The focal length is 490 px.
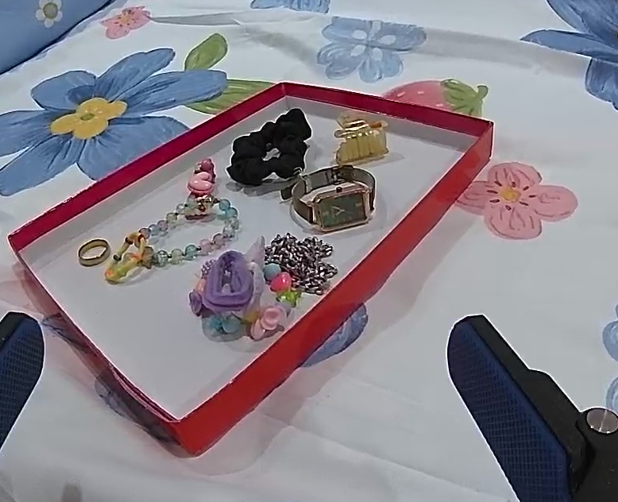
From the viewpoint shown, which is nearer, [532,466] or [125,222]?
[532,466]

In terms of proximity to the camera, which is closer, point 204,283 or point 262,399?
point 262,399

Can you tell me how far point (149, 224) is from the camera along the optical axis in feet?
1.076

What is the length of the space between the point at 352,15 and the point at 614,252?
1.293 feet

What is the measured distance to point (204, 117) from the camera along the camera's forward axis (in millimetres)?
428

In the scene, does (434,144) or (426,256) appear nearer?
(426,256)

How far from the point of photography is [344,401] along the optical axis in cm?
20.8

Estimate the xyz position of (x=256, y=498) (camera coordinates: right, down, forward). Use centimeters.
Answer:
(-1.5, 8.6, 15.3)

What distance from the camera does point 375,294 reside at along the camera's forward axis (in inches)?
10.11

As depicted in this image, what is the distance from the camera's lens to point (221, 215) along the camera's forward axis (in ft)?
1.078

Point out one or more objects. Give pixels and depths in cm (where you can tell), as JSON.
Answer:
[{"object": "bead bracelet", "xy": [199, 238]}, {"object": "gold ring", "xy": [96, 251]}, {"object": "shallow red tray", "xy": [422, 203], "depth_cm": 26.9}, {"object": "gold clip", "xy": [361, 139], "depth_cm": 35.2}, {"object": "watch", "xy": [334, 203], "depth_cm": 29.4}, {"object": "black scrunchie", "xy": [270, 145], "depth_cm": 38.0}]

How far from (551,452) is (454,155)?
0.989 ft

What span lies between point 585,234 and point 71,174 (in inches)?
15.20

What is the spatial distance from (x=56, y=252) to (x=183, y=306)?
119 millimetres

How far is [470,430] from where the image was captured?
0.188 metres

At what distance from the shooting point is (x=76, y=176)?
36.9 cm

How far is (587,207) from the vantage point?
0.281 m

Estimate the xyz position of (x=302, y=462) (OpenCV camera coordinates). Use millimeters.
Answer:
(0, 86, 187)
